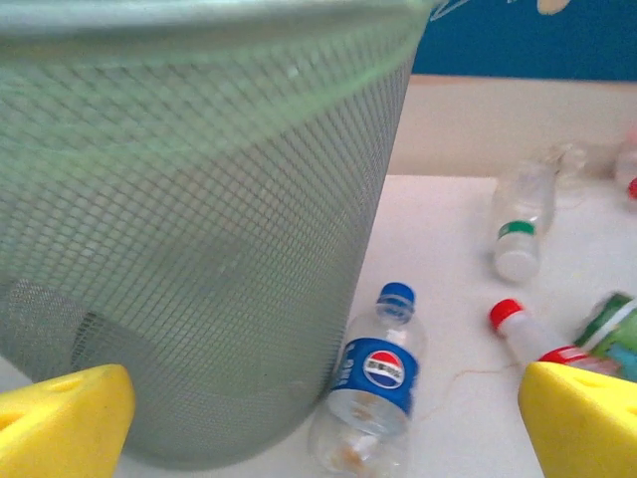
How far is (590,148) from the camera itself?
1.755 ft

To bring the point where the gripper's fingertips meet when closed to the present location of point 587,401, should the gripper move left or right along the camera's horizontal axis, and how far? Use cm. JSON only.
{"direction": "right", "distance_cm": 4.8}

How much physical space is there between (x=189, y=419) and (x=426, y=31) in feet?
1.45

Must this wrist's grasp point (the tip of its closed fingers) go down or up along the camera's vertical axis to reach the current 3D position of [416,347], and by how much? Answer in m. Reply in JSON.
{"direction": "down", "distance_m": 0.044}

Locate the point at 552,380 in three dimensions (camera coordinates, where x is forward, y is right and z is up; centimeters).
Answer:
(8.2, 4.9, -3.0)

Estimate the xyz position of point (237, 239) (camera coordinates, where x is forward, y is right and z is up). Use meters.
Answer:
(0.116, -0.024, 0.000)

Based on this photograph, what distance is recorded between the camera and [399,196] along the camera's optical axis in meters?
0.50

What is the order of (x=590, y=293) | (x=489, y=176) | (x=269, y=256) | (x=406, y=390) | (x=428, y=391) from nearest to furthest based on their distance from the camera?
(x=269, y=256)
(x=406, y=390)
(x=428, y=391)
(x=590, y=293)
(x=489, y=176)

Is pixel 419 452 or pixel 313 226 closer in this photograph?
pixel 313 226

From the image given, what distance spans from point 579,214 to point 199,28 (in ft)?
1.78

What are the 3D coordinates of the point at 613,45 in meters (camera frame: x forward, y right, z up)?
(0.447, 0.339, 0.222)

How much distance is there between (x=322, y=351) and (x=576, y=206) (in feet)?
1.45

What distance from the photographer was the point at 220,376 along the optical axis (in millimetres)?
167

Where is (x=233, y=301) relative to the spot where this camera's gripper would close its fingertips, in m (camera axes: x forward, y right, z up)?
(0.042, -0.031, 0.013)

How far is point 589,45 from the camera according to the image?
1.465 feet

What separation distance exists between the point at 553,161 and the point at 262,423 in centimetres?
50.1

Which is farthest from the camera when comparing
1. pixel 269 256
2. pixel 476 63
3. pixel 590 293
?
pixel 476 63

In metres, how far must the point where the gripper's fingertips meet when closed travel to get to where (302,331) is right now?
0.09

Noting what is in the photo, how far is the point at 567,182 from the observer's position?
51.7cm

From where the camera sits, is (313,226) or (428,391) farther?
(428,391)

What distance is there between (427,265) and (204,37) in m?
0.37

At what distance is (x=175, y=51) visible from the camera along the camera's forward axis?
71 mm

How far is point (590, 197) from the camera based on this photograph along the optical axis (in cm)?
51.4

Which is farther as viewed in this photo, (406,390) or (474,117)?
(474,117)

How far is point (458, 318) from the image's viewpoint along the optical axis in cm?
36.3

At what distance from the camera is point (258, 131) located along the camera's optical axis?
94 millimetres

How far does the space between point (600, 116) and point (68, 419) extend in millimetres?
628
